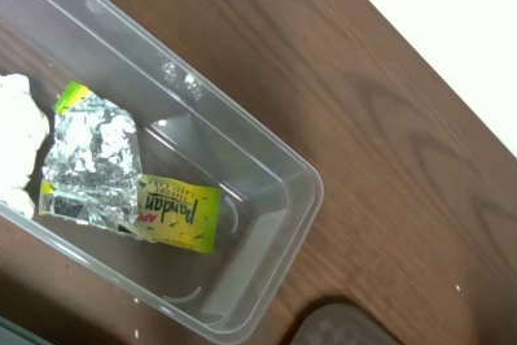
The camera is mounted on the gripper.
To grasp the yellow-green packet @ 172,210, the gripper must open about 2.5 inches.
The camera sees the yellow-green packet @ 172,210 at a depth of 13.0 inches.
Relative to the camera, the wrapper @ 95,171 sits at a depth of 11.7 inches.
